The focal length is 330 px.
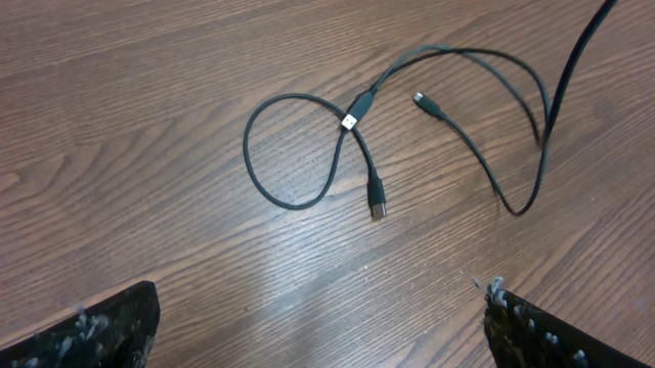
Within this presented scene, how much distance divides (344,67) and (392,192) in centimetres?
14.6

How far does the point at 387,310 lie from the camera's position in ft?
1.00

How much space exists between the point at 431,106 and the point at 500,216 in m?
0.14

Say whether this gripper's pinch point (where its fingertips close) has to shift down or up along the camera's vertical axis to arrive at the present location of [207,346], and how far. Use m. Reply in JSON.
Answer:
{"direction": "down", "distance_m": 0.098}

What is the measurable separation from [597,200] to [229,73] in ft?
1.43

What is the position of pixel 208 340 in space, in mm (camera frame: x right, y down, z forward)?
(-99, 128, 271)

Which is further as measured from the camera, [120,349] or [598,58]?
[598,58]

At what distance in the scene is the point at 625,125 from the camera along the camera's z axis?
16.61 inches

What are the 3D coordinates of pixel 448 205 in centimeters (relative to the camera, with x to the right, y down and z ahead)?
(12.4, 2.2, 34.4)

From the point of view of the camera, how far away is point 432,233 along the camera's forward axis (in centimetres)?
33.3

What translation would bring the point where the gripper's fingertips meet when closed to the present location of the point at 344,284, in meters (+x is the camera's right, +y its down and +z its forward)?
(0.015, 0.058, 0.208)

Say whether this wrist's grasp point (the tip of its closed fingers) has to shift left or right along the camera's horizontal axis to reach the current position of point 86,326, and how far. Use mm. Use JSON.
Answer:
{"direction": "left", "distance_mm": 48}

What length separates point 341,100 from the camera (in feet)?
1.16

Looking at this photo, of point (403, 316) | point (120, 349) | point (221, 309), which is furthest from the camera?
point (403, 316)

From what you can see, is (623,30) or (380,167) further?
(623,30)

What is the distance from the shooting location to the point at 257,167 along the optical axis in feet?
1.04

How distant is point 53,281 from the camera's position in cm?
26.1

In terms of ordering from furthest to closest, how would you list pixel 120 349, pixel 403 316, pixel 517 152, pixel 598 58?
pixel 598 58 > pixel 517 152 > pixel 403 316 > pixel 120 349

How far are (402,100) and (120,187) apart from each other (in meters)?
0.29

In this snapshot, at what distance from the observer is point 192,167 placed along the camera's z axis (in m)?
0.30

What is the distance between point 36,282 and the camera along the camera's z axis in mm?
259

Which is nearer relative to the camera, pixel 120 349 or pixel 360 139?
pixel 120 349

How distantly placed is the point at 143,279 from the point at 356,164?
21.6 cm

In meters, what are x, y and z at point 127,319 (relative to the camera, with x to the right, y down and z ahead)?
(-0.049, 0.033, 0.080)

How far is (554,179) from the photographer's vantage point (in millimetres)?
379

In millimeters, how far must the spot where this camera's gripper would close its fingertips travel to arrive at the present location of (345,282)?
217

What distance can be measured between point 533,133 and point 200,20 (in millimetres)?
395
